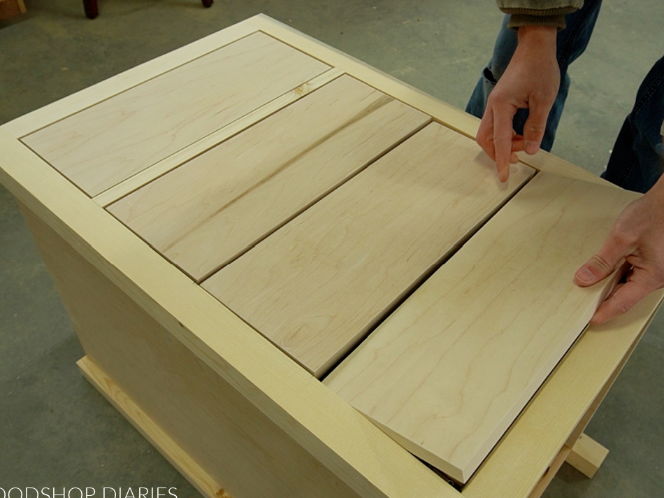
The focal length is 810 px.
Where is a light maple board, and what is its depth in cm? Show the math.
Pixel: (363, 246)
Endpoints: (250, 324), (486, 158)
Size in the image = √((486 - 250)² + (324 - 158)²) = 289 px
Real size ≈ 33.4 cm
Depth = focal length · real size / size in the image = 810 · 33.4 / 289 = 93.6 cm
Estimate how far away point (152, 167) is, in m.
1.017
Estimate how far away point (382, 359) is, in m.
0.832
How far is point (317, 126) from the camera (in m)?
1.090
